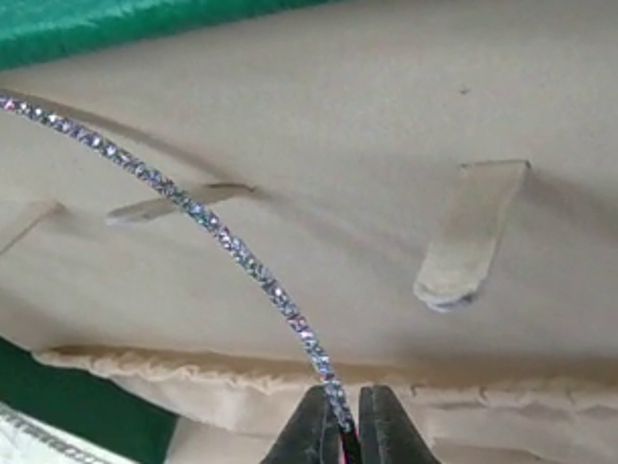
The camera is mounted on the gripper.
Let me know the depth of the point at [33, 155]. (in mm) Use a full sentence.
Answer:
The range from the camera to the point at [33, 155] is 132 mm.
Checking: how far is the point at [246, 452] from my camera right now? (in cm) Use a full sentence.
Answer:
Relative to the camera, the point at [246, 452] sits at a depth of 24.5 cm.
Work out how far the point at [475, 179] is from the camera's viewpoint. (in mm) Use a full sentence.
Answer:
The point at [475, 179] has a depth from the camera of 99 mm.
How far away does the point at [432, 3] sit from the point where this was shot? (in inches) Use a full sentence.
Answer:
Measured from the camera, the point at [432, 3] is 3.1 in away.
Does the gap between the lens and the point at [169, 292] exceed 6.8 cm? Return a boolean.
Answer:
true
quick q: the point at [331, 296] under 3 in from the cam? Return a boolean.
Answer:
false
